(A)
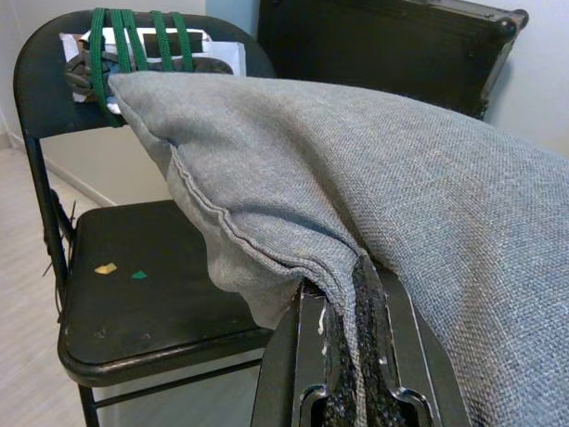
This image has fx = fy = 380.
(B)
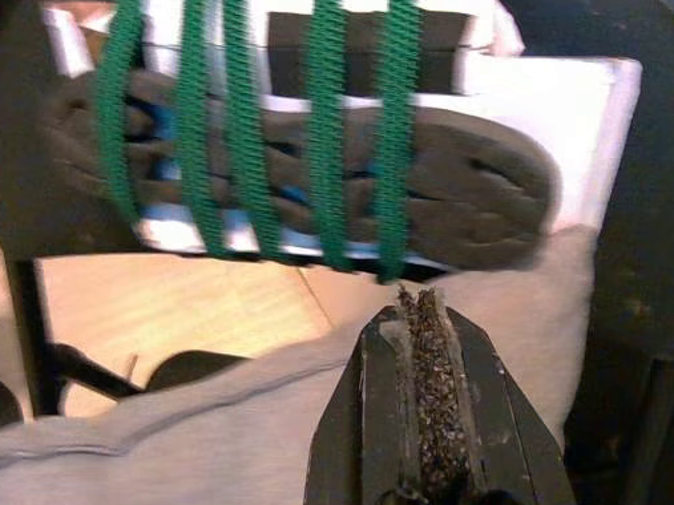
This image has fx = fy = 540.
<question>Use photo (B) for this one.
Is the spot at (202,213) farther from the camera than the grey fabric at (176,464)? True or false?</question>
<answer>true</answer>
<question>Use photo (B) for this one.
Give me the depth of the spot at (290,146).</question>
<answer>23.3 centimeters</answer>
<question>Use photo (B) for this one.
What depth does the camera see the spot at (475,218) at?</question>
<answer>21.6 centimeters</answer>
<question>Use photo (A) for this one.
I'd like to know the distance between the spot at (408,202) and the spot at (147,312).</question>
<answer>53.6 centimeters</answer>
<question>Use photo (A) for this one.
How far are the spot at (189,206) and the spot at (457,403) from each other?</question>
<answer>12.4 centimeters</answer>
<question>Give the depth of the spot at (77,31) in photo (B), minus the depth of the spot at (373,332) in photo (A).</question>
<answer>17.7 centimeters</answer>
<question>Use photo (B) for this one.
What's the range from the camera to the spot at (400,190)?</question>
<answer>22.2 centimeters</answer>
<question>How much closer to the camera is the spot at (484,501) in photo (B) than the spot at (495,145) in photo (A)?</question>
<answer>6.8 centimeters</answer>
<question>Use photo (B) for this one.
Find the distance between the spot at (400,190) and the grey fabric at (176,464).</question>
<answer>13.6 centimeters</answer>
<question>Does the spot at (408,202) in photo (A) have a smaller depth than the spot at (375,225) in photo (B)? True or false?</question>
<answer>true</answer>
